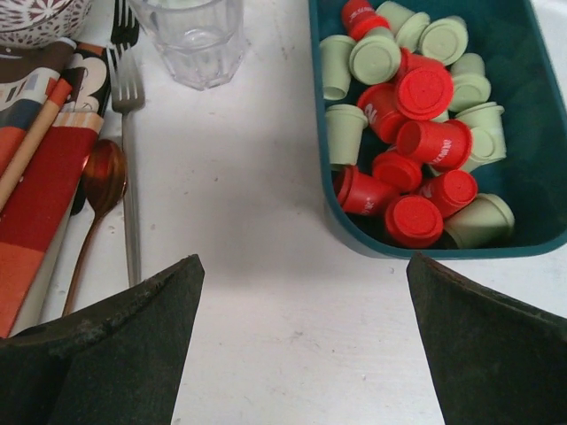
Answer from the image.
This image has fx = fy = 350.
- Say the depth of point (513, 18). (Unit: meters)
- 0.267 meters
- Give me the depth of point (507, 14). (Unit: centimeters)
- 27.2 centimeters
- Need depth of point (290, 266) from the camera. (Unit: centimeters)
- 25.6 centimeters
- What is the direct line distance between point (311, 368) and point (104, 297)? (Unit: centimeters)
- 15.3 centimeters
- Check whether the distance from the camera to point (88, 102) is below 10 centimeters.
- No
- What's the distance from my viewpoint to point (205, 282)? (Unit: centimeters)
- 25.0 centimeters
